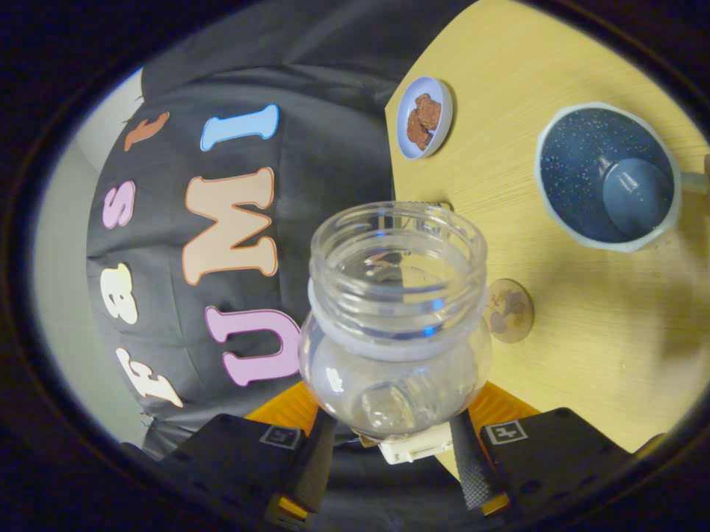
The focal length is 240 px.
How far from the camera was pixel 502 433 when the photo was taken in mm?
50

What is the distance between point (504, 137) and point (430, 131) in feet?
0.52

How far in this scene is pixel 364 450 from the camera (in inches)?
23.13

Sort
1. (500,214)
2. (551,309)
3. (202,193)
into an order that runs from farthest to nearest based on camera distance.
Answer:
(202,193)
(500,214)
(551,309)

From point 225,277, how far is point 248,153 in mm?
429

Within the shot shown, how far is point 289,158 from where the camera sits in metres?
0.64

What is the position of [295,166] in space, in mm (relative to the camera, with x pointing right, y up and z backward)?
(-183, 328, -639)

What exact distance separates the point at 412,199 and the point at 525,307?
336 mm

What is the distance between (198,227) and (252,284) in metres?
0.26

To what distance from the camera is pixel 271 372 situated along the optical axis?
2.103ft

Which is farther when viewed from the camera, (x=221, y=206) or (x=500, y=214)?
(x=221, y=206)

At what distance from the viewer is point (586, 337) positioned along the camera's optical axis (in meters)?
0.13

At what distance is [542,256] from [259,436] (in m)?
0.26

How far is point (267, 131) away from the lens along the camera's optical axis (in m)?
0.63

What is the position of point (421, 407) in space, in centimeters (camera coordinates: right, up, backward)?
(2.2, -6.0, -7.3)

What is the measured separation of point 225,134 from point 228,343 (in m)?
0.76

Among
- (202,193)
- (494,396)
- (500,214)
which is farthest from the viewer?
(202,193)

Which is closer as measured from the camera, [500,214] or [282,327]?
[500,214]

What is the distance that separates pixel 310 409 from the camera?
89 mm

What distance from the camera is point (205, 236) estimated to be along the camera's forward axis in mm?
611

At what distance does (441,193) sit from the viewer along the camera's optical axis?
1.170ft

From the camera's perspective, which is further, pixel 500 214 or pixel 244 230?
pixel 244 230

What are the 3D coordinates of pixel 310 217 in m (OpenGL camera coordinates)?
(-0.123, 0.151, -0.647)
